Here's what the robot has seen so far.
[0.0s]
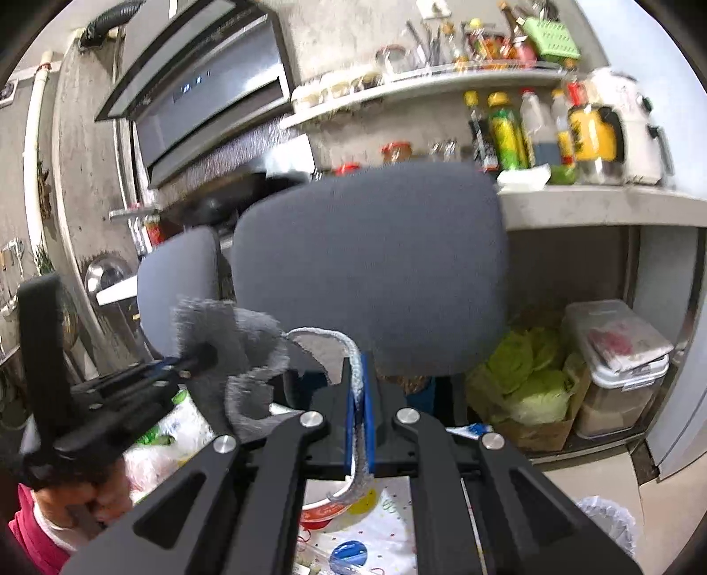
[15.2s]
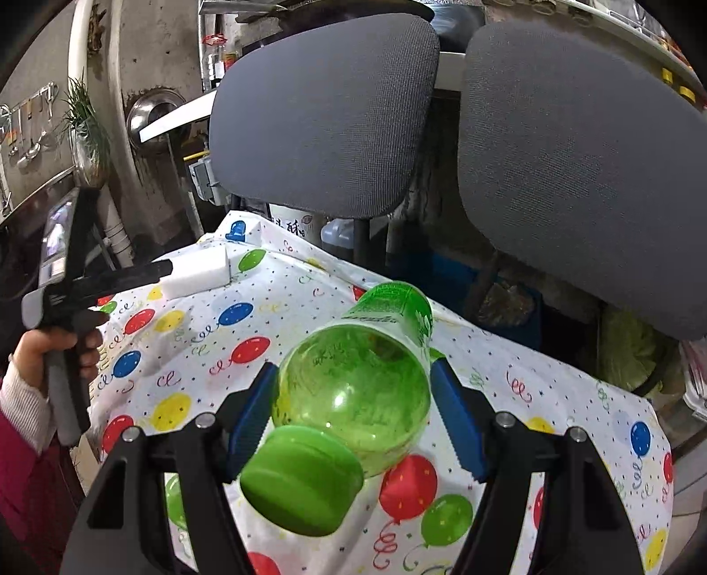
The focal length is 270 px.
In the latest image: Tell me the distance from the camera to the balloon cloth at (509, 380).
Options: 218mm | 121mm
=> 218mm
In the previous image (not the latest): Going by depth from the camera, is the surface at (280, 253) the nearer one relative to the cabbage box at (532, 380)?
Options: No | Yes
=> Yes
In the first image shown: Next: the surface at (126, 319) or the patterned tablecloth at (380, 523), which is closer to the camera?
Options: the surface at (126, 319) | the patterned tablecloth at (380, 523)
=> the patterned tablecloth at (380, 523)
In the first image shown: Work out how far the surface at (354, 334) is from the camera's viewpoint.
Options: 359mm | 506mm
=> 359mm
